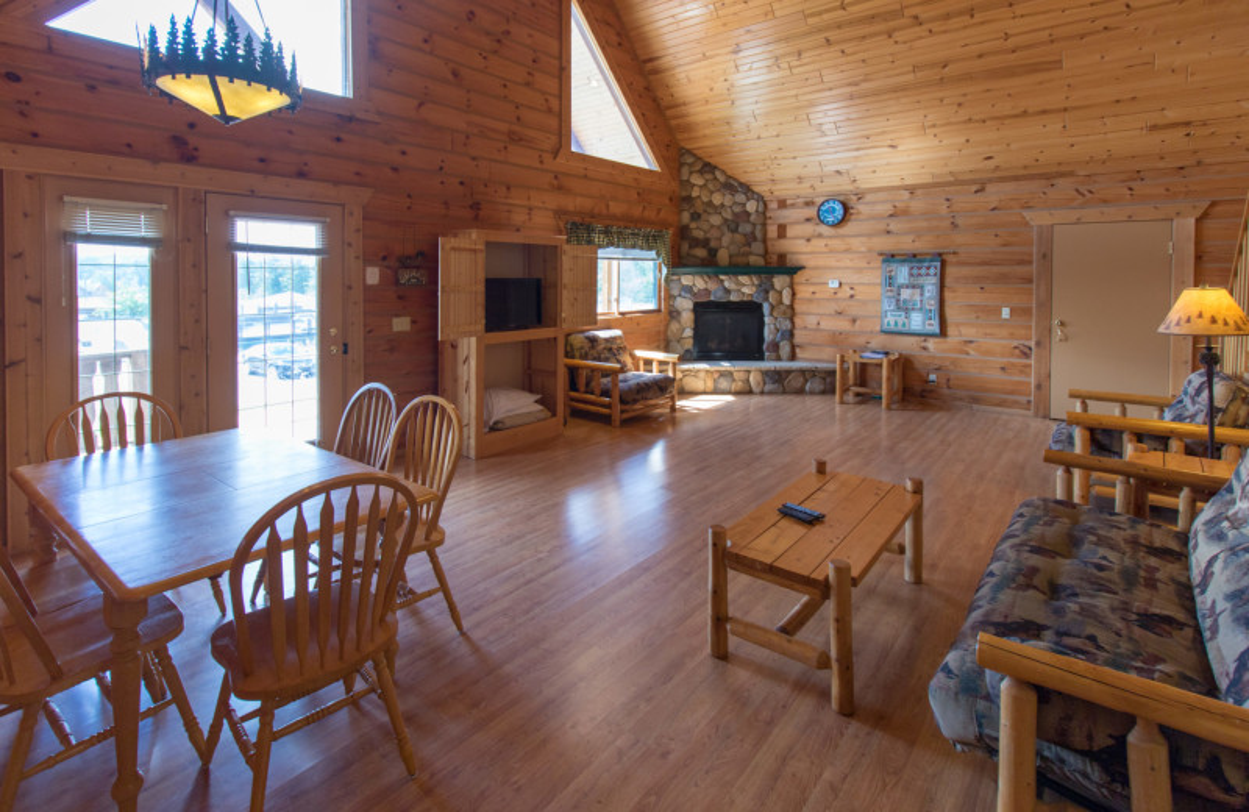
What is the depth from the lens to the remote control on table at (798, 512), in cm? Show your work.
Opposite edges: (779, 506), (822, 521)
Actual span parallel to the image plane: about 18.3 cm
Apparent span = sqrt((822 - 779)^2 + (521 - 506)^2) = 46 px
Focal length: about 690 px
Depth = focal length * actual span / apparent span = 690 * 18.3 / 46 = 274.5 cm
